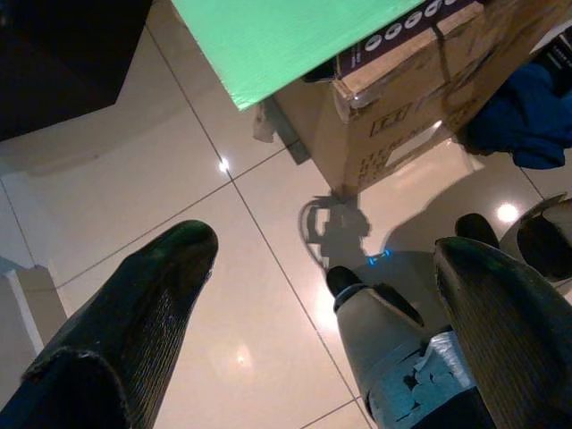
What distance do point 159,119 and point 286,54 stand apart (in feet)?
2.171

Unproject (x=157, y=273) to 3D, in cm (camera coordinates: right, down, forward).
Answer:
(-2.6, 1.1, 7.2)

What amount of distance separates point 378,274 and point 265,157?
0.339 meters

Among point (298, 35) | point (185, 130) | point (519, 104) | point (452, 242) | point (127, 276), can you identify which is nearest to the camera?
point (127, 276)

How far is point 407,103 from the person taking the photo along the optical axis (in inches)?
15.92

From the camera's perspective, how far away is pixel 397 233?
0.727m

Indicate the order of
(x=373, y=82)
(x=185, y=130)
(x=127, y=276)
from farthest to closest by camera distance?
(x=185, y=130) > (x=373, y=82) > (x=127, y=276)

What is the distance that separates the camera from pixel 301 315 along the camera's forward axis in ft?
2.406

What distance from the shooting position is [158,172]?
2.718 ft

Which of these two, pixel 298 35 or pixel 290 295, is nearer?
pixel 298 35

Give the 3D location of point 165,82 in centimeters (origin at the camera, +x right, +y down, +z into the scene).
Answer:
(-29.6, -31.9, 84.6)

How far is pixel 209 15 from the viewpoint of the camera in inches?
10.79

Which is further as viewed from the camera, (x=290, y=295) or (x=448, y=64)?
(x=290, y=295)

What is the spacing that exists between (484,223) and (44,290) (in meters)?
0.948

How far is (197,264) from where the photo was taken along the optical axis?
3.61 inches

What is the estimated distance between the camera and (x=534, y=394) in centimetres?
6.2

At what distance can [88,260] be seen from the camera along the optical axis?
2.744 feet

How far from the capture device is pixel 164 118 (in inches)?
33.05

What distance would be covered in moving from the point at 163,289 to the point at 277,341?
70.4 centimetres

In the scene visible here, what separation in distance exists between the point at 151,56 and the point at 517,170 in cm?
84.5

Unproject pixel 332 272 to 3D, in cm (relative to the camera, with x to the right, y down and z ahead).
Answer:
(8.1, 10.9, 72.3)

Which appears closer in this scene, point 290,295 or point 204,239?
point 204,239

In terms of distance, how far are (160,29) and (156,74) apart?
0.112 m
